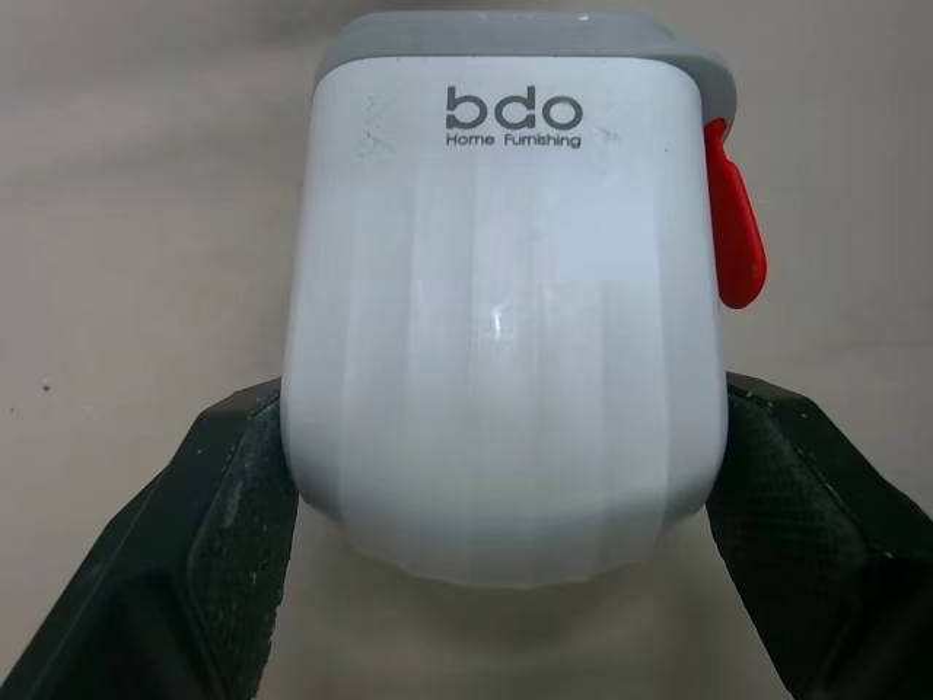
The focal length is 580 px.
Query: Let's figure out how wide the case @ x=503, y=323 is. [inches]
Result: It measures about 2.3 in.
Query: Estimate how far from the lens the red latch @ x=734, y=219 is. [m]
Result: 0.092 m, roughly.
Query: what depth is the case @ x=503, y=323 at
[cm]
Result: I'd say 7.2 cm.
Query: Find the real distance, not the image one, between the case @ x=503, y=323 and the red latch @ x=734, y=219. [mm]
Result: 46 mm
